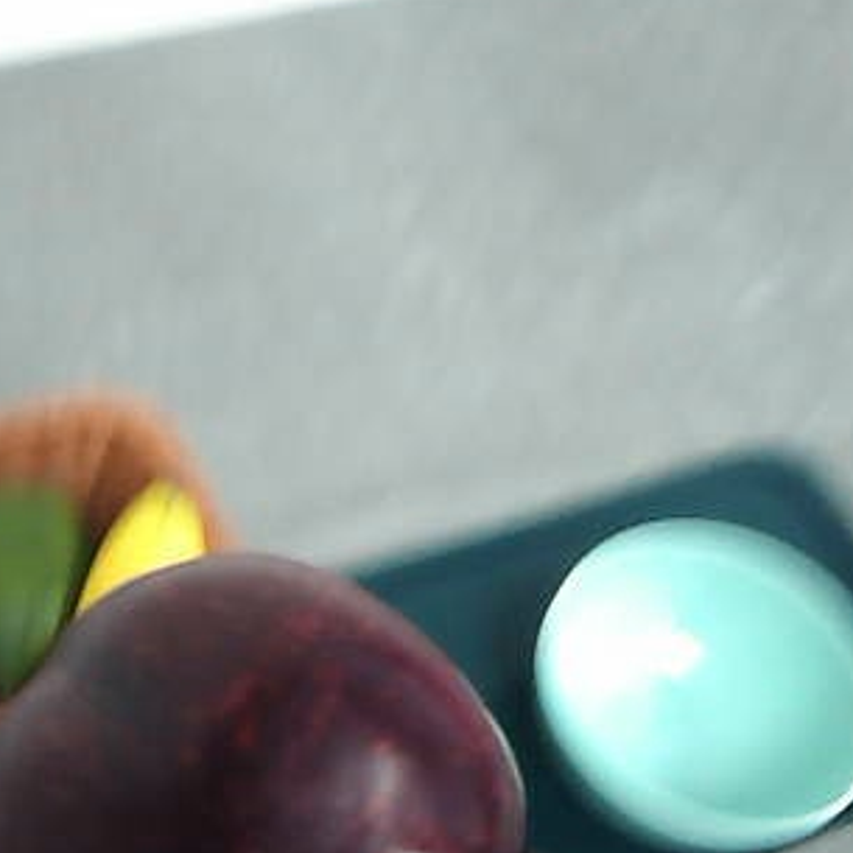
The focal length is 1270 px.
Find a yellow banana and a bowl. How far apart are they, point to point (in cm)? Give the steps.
Yellow banana: at (158, 532), depth ≈ 43.5 cm
Bowl: at (717, 703), depth ≈ 50.3 cm
Difference in the image plane ≈ 22.6 cm
Depth difference = 50.3 − 43.5 = 6.8 cm
Total distance = √(difference in the image plane² + depth difference²) = √(22.6² + 6.8²) = 23.6 cm
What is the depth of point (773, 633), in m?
0.491
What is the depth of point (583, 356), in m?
0.604
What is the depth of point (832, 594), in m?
0.544
